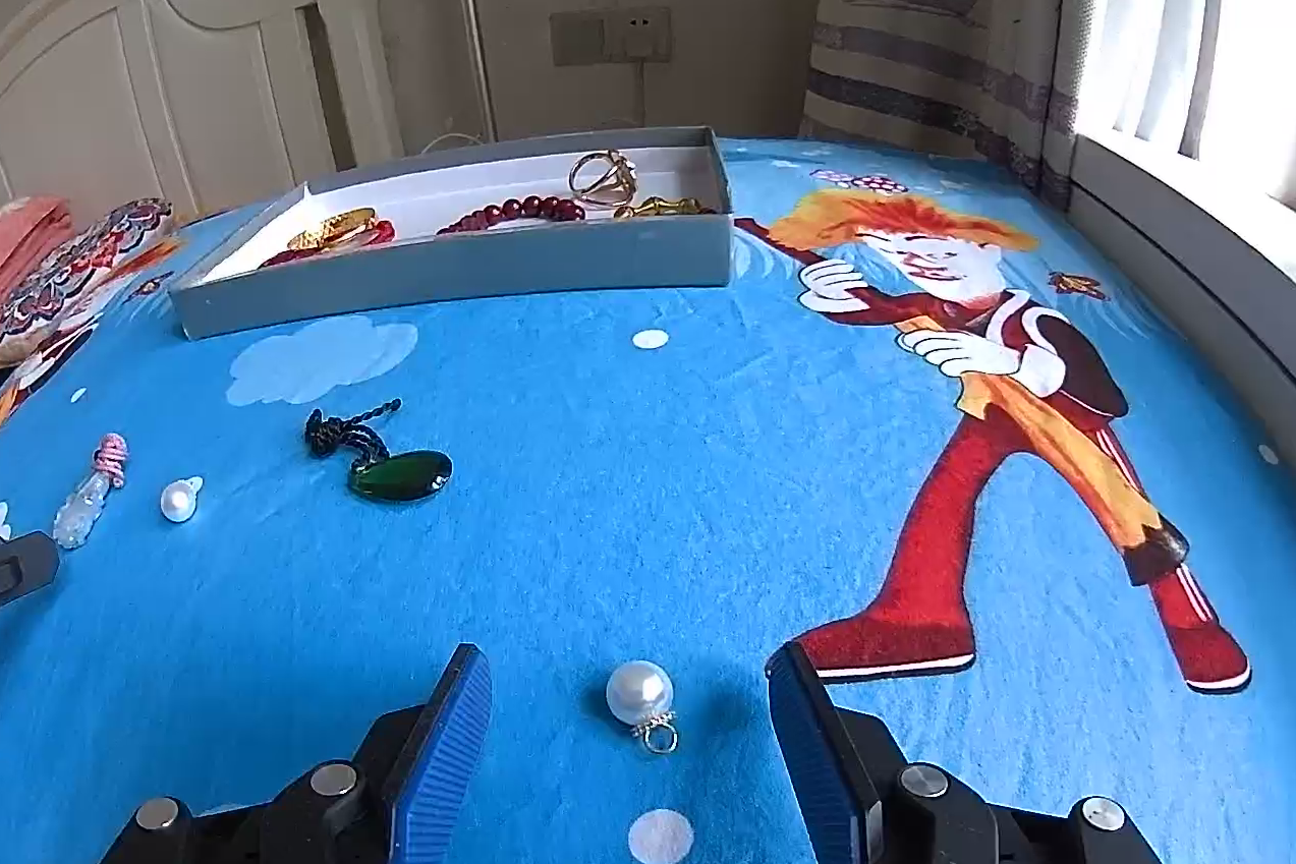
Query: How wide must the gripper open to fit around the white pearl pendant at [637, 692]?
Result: 14 mm
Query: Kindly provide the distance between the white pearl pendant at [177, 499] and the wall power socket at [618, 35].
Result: 900 mm
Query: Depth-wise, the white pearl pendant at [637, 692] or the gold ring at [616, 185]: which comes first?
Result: The white pearl pendant
